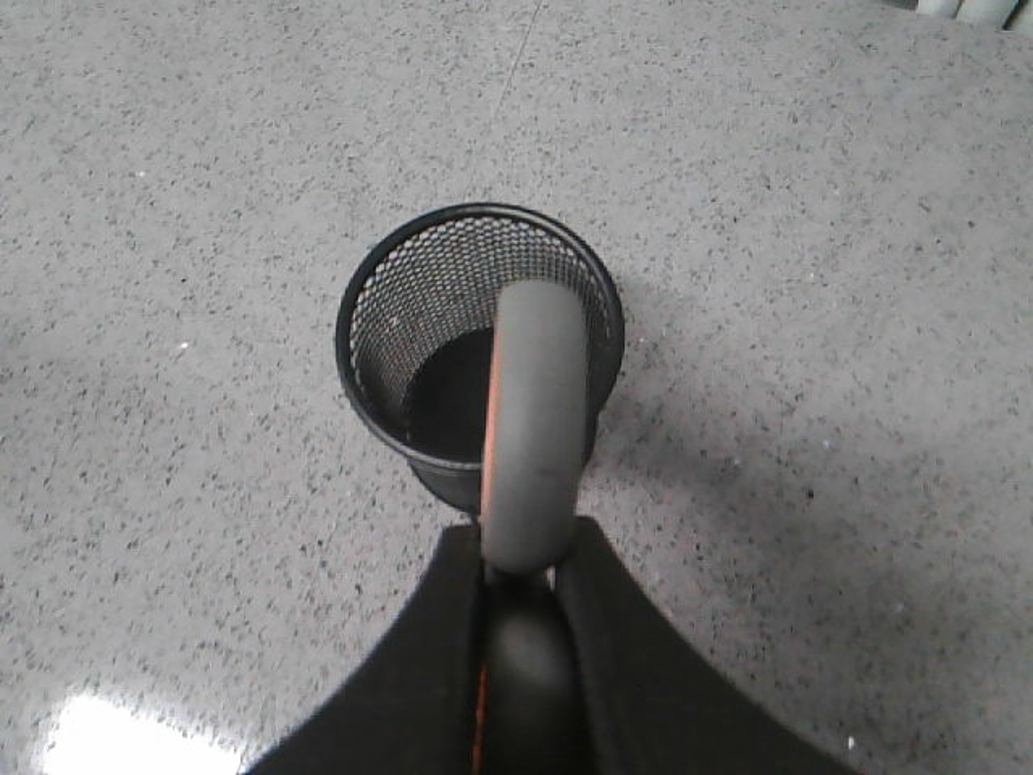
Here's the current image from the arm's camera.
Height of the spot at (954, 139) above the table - 0 in
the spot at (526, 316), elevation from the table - 9 in
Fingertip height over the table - 8 in
